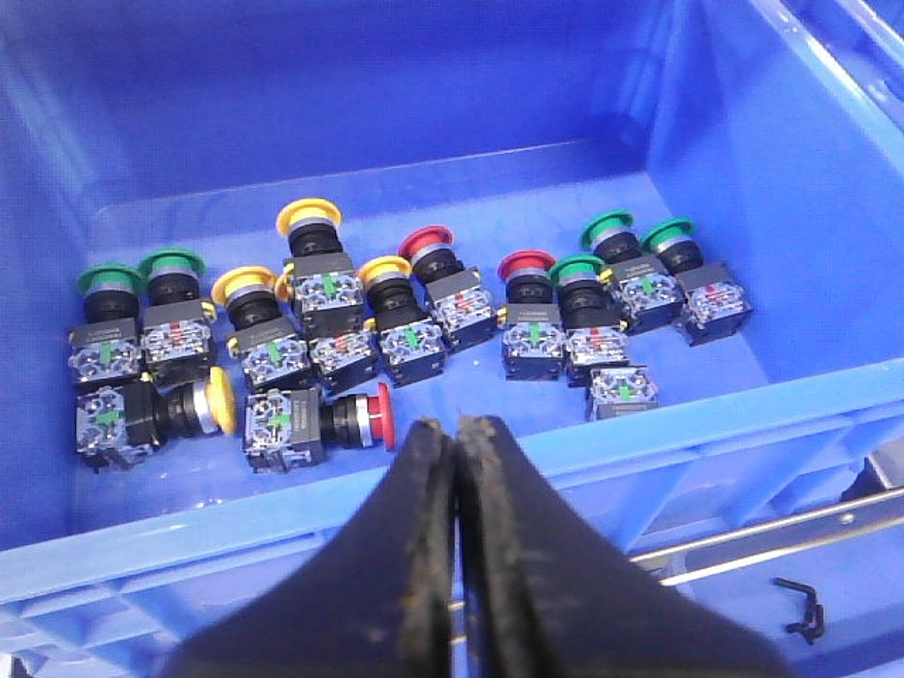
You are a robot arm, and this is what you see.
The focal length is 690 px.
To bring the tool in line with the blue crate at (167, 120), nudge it left.
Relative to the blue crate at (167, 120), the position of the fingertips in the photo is lower.
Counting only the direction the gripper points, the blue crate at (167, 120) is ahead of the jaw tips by 35.3 centimeters.
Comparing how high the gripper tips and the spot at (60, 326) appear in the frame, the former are lower.
